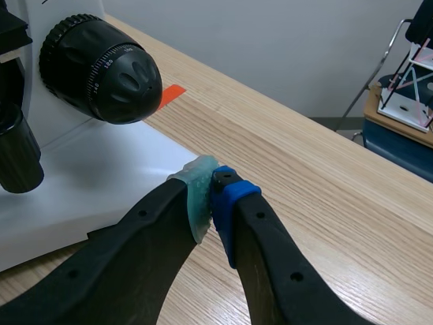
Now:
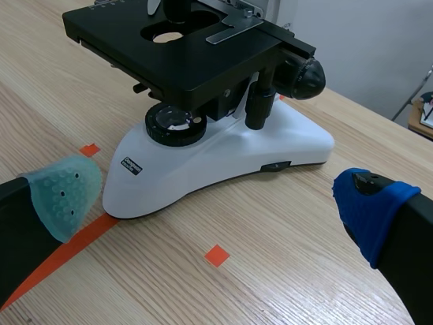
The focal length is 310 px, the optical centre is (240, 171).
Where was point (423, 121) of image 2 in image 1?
[381, 109]
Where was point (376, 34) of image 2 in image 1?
[328, 10]
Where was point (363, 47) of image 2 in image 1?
[315, 26]
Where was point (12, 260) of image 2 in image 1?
on the gripper
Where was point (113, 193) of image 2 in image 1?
out of view
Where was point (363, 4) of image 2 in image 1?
out of view
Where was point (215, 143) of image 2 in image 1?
out of view
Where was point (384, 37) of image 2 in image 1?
[336, 13]
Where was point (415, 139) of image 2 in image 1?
[355, 153]
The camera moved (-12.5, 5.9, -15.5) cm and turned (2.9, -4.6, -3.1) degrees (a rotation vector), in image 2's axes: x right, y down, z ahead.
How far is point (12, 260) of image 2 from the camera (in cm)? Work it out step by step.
Match in image 1: it moves with the camera, so can't triangulate
Depth by eye ≈ 8.0 cm
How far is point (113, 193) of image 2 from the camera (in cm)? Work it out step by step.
Match in image 1: out of view, so can't triangulate
Depth by eye ≈ 31.5 cm
